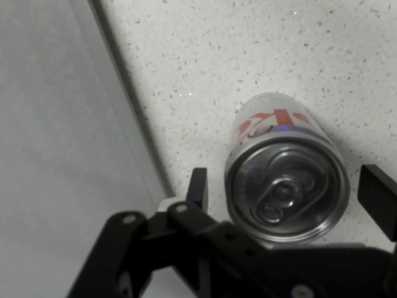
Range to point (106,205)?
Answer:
Around 27.0 centimeters.
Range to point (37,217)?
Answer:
Around 28.5 centimeters.
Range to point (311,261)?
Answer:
Around 8.6 centimeters.
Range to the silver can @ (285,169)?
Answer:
Around 13.2 centimeters.
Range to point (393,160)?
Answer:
Around 21.8 centimeters.
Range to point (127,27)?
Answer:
Around 21.6 centimeters.
